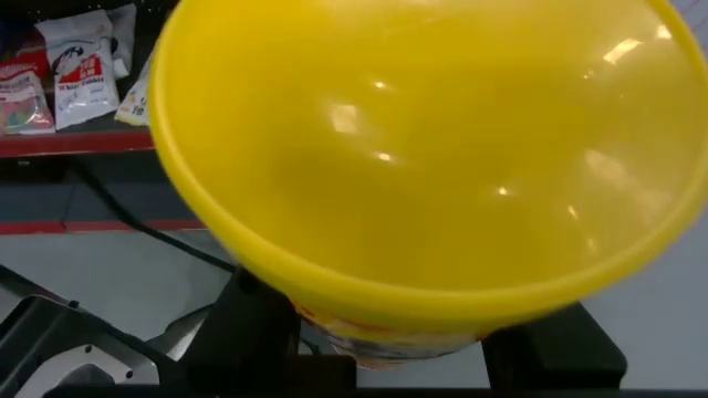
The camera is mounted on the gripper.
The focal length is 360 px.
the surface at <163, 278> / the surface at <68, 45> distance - 62.7 centimetres
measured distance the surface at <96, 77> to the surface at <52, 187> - 66.9 centimetres
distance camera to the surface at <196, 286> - 102.3 centimetres
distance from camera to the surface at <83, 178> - 112.7 centimetres
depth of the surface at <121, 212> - 107.6 centimetres
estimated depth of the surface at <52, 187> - 113.7 centimetres
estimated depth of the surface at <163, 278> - 104.8 centimetres
